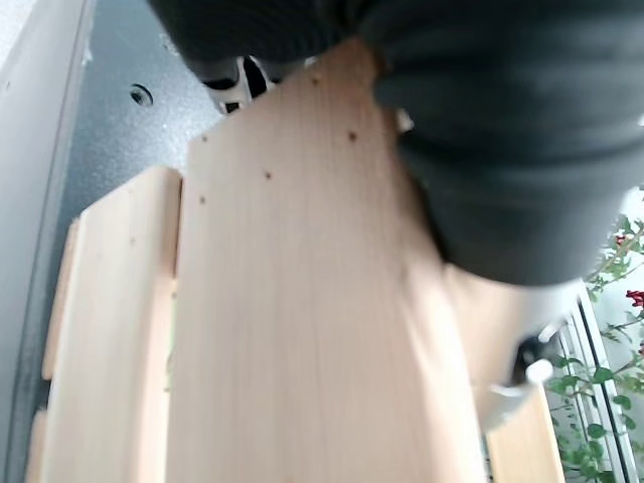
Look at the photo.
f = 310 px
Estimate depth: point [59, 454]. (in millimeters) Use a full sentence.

The camera is separated from point [59, 454] by 117 mm.

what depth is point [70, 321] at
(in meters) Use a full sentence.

The camera is separated from point [70, 321] by 0.134 m.

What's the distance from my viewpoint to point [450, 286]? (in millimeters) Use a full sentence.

In camera coordinates, point [450, 286] has a depth of 61 mm.

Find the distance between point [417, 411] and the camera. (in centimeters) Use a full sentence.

Looking through the camera, point [417, 411] is about 4.9 cm away.

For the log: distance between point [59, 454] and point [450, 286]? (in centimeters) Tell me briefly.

Straight-line distance, point [59, 454] to point [450, 286]: 15.2 cm.

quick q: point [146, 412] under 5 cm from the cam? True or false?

false

